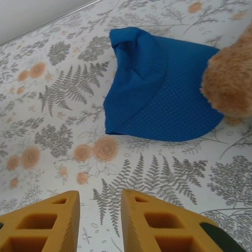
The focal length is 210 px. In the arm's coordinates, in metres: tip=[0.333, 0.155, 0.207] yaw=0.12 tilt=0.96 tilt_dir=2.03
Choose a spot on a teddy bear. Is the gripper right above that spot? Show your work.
Teddy bear: at (240, 73)
Where the gripper would land: (169, 210)
Error right in the image ≈ 0.088 m
Error up in the image ≈ 0.098 m
Image right, in the arm's axes = (cos(yaw), sin(yaw)) = (cos(0.12), sin(0.12)) = (0.993, 0.120)
Image up, in the arm's axes = (-sin(yaw), cos(yaw)) = (-0.120, 0.993)
Move = error right × image right + error up × image up = 0.088 × (0.993, 0.120) + 0.098 × (-0.120, 0.993) = (0.076, 0.108) m
New position = tip + move = (0.333, 0.155) + (0.076, 0.108) = (0.409, 0.263) m
Distance to move = √(0.076² + 0.108²) = 0.132 m
Lined up (within 0.02 m)? 0.132 ≥ 0.02, so no
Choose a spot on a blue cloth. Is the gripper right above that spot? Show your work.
Blue cloth: at (161, 94)
Where the gripper would land: (169, 210)
Error right in the image ≈ 0.017 m (as if seen from straight overhead; perspective puts the point's pixel left of the landing spot)
Error up in the image ≈ 0.134 m
Image right, in the arm's axes = (cos(yaw), sin(yaw)) = (cos(0.12), sin(0.12)) = (0.993, 0.120)
Image up, in the arm's axes = (-sin(yaw), cos(yaw)) = (-0.120, 0.993)
Move = error right × image right + error up × image up = 0.017 × (0.993, 0.120) + 0.134 × (-0.120, 0.993) = (0.001, 0.135) m
New position = tip + move = (0.333, 0.155) + (0.001, 0.135) = (0.334, 0.290) m
Distance to move = √(0.001² + 0.135²) = 0.135 m
Lined up (within 0.02 m)? 0.135 ≥ 0.02, so no
